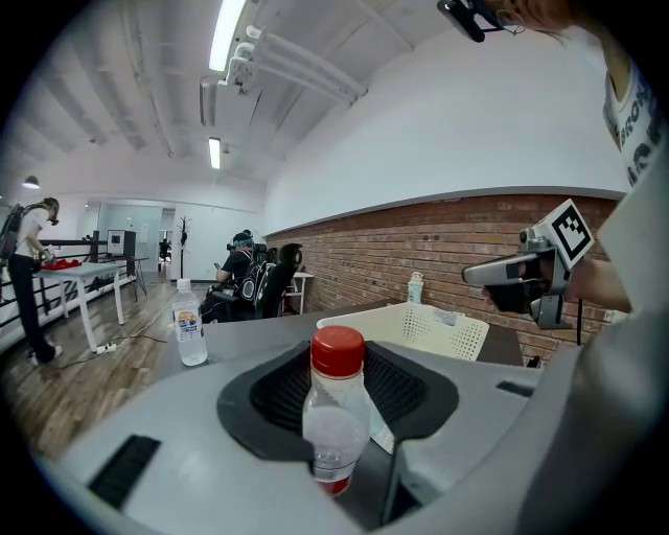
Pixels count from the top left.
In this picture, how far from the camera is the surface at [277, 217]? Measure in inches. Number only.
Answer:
124.9
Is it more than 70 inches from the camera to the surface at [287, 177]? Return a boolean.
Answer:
true
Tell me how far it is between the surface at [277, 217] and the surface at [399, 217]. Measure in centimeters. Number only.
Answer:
276.3
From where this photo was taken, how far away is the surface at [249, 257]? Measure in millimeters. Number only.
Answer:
1440
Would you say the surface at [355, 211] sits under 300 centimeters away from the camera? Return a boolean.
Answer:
true
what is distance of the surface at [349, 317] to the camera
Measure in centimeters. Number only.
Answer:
35.0
